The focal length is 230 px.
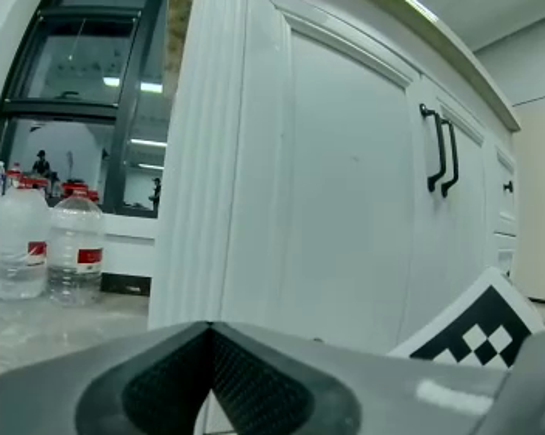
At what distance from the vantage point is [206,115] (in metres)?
0.162

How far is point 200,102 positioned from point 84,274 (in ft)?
3.049

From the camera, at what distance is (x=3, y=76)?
0.712 m

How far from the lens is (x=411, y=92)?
30.4cm

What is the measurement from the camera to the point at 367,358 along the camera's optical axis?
0.079 metres

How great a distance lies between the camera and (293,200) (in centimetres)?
20.1

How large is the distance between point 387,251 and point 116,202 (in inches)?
55.05

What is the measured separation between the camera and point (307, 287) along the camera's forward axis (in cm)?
20.8

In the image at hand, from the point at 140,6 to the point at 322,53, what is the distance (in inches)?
76.76

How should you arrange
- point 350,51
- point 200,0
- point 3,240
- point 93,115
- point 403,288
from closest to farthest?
1. point 200,0
2. point 350,51
3. point 403,288
4. point 3,240
5. point 93,115

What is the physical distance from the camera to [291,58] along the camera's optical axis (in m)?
0.207

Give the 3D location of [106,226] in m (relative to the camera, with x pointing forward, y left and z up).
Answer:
(0.929, 0.789, -0.053)

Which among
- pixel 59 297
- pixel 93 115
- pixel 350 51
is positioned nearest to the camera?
pixel 350 51

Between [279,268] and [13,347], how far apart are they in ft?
2.752

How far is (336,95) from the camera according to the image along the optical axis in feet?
0.765

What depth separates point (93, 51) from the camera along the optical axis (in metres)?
1.104

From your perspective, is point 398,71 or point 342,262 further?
point 398,71

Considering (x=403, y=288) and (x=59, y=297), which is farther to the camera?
(x=59, y=297)

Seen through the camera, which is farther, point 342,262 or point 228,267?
point 342,262

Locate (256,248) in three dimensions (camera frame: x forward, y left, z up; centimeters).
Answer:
(18.2, 1.2, -2.4)

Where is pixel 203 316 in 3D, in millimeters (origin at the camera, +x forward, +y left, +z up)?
(161, 48, -75)

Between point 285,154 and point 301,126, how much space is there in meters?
0.035

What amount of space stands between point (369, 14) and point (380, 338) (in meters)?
0.422
